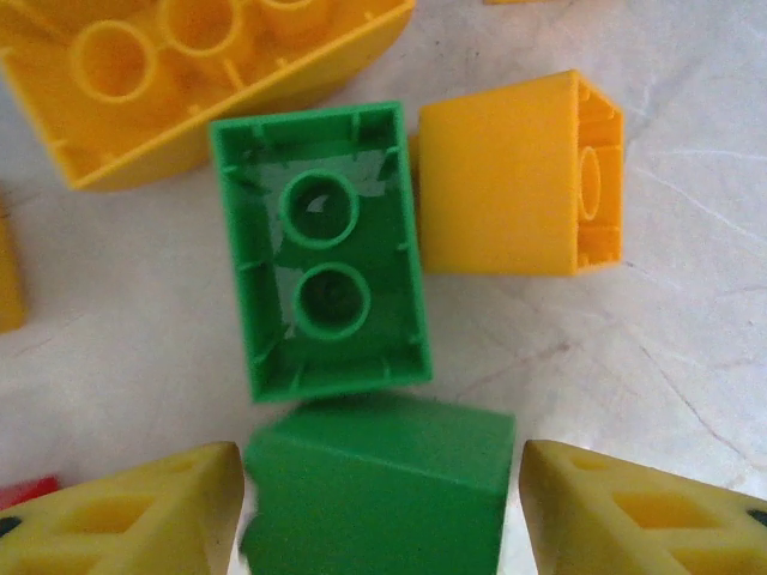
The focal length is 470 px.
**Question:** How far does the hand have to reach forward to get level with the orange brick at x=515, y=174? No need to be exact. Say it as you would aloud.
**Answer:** one centimetre

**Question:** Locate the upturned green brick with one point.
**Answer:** x=325, y=283

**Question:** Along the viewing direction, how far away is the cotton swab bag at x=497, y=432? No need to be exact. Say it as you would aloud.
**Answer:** no cotton swab bag visible

